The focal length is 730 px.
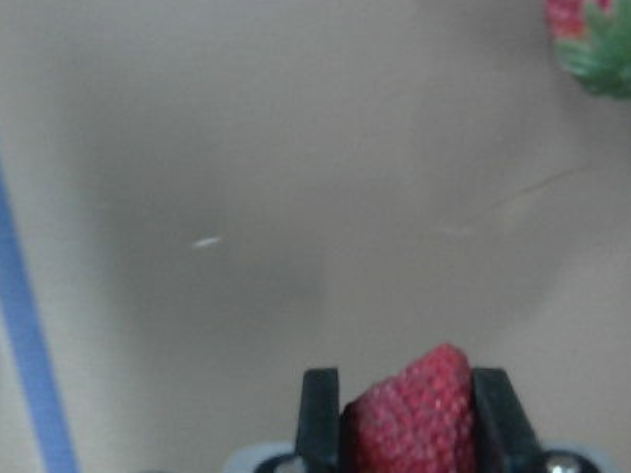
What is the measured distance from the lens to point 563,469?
4.33 inches

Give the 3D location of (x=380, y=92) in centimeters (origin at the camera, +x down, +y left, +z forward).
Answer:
(-3.1, -1.4, 15.8)

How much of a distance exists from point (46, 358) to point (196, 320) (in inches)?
1.63

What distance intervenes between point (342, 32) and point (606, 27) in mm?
54

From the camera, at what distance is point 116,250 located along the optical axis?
178 millimetres

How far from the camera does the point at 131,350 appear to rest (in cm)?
18.9

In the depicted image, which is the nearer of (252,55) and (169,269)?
(252,55)

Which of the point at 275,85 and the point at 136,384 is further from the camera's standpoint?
the point at 136,384

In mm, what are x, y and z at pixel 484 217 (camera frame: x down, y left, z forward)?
(-4, -39, 168)

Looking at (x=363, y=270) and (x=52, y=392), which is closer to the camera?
(x=363, y=270)

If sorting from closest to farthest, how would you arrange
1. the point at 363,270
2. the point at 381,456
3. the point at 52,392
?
the point at 381,456 → the point at 363,270 → the point at 52,392

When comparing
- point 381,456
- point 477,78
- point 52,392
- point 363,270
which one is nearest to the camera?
point 381,456

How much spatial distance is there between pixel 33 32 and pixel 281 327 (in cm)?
8.7

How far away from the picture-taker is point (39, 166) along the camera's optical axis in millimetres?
170

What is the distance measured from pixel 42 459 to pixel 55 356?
1.39 inches

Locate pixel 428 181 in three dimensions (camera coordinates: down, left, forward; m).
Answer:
(-0.012, -0.026, 0.165)

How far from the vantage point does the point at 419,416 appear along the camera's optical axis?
0.14m

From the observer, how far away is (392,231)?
0.17m

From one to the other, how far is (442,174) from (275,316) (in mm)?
55

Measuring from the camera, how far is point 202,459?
203mm

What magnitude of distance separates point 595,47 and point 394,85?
0.04m

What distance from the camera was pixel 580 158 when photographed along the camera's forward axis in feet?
0.53

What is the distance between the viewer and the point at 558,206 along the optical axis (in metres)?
0.17
